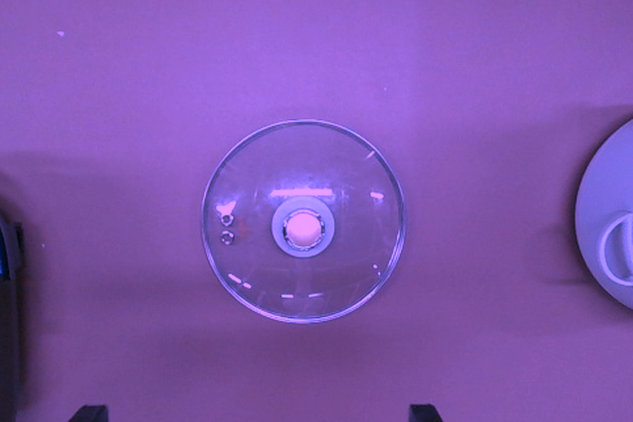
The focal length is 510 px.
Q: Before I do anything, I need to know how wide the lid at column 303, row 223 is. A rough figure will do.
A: 240 mm.
